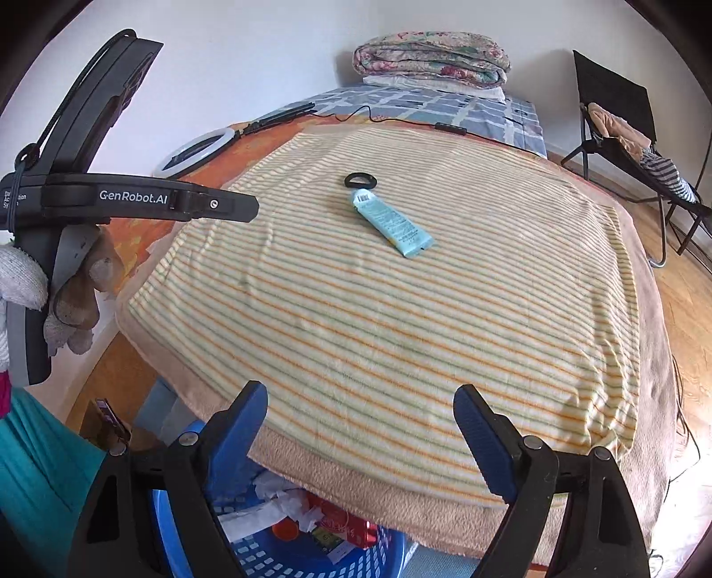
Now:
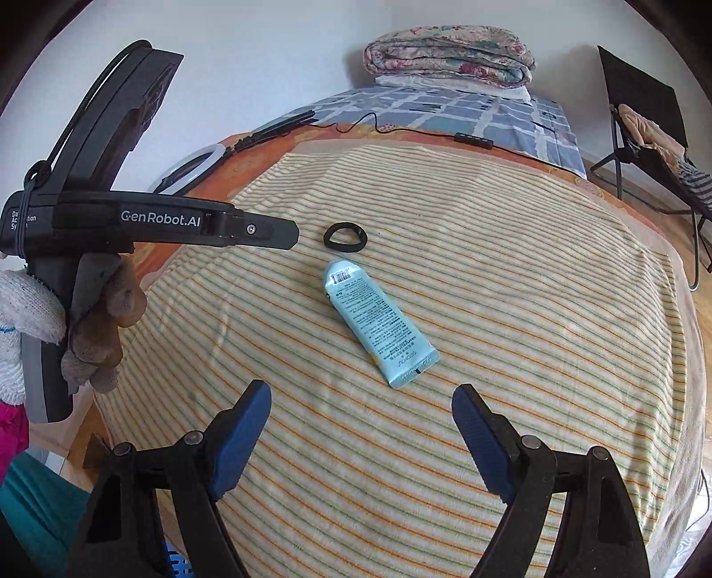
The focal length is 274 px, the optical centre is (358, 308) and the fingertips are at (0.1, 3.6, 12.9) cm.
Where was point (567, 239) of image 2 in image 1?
[521, 188]
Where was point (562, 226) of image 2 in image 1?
[518, 181]
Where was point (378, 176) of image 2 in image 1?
[378, 148]
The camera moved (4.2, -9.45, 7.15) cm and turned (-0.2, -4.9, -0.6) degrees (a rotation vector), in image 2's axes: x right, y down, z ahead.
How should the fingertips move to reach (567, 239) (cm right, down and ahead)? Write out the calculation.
In image 1: (521, 188)
Lens distortion: too large to triangulate
Depth ~ 20.7 cm
Right of the camera ~ 20.7 cm
Down from the camera ~ -6.8 cm
From the fingertips = (right, down, depth) - fingertips = (20.7, -6.8, 20.7) - (0.1, 3.6, 12.9) = (20.6, -10.4, 7.8) cm
Between the fingers? no
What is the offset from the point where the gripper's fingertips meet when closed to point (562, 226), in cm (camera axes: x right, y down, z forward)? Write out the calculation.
In image 1: (518, 181)
Lens distortion: too large to triangulate
Depth ~ 21.8 cm
Right of the camera ~ 21.4 cm
Down from the camera ~ -8.6 cm
From the fingertips = (right, down, depth) - fingertips = (21.4, -8.6, 21.8) - (0.1, 3.6, 12.9) = (21.3, -12.2, 8.9) cm
Between the fingers? no
